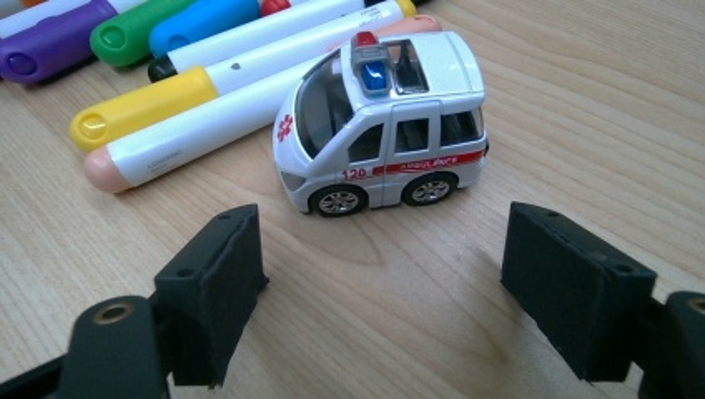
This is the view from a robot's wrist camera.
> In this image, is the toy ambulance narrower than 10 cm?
yep
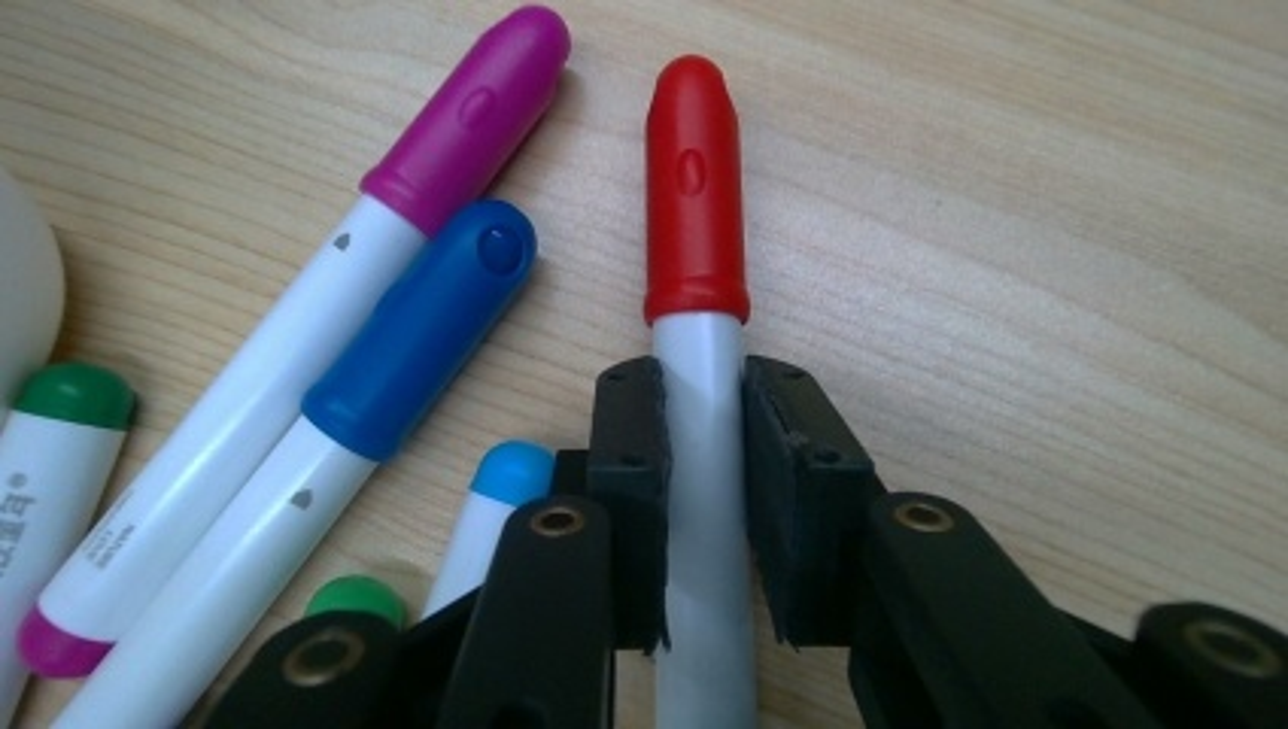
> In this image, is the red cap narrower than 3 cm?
yep
